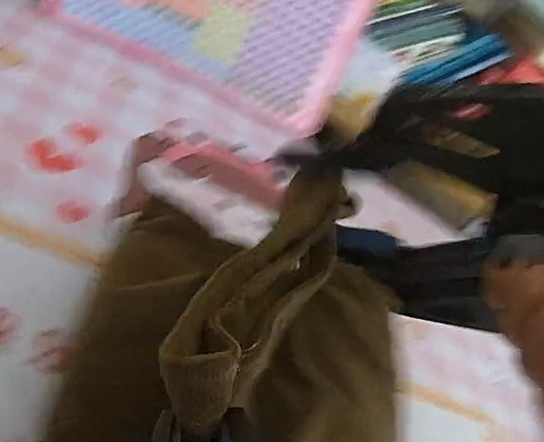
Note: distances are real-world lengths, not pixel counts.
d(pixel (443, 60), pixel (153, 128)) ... 0.414 meters
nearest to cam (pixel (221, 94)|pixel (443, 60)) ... Pixel (221, 94)
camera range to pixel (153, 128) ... 0.464 meters
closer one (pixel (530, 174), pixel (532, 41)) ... Pixel (530, 174)
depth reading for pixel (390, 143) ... 0.246 meters
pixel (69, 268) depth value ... 0.299 meters
